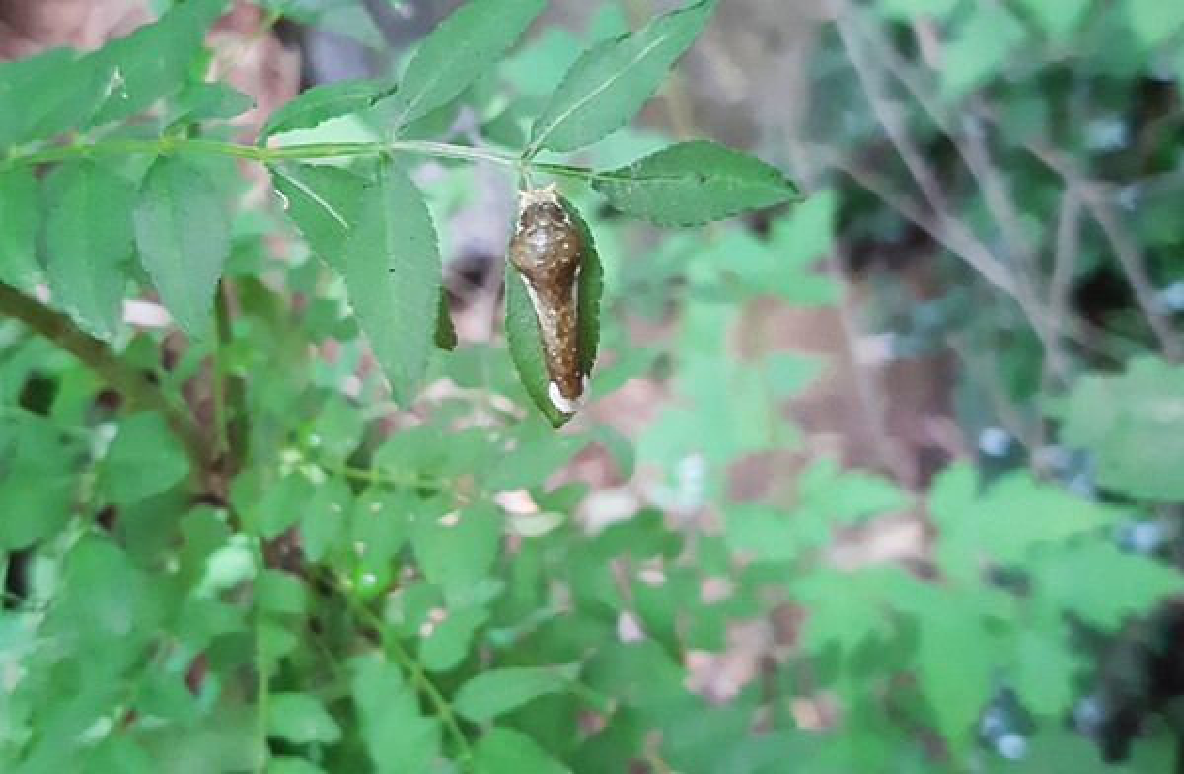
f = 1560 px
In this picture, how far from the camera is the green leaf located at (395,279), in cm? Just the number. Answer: 22.0
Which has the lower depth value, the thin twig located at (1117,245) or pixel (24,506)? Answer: pixel (24,506)
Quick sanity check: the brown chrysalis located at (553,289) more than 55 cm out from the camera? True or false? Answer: false
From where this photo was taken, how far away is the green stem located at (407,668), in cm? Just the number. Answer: 31.6
